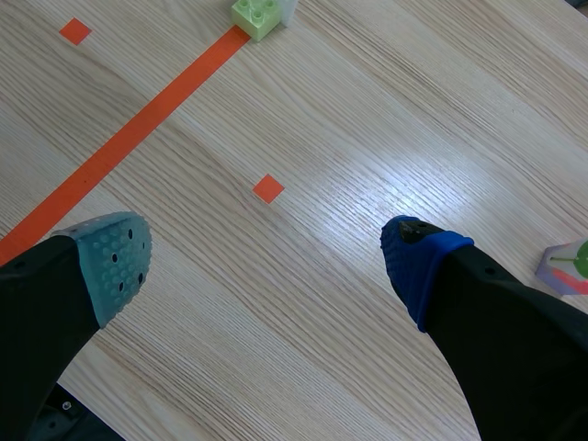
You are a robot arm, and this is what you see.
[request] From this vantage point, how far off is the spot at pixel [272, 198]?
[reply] Roughly 30.9 cm
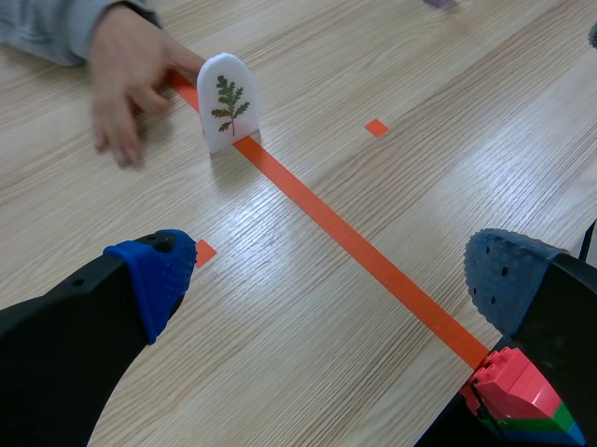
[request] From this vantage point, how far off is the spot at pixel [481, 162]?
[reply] Roughly 35.7 cm
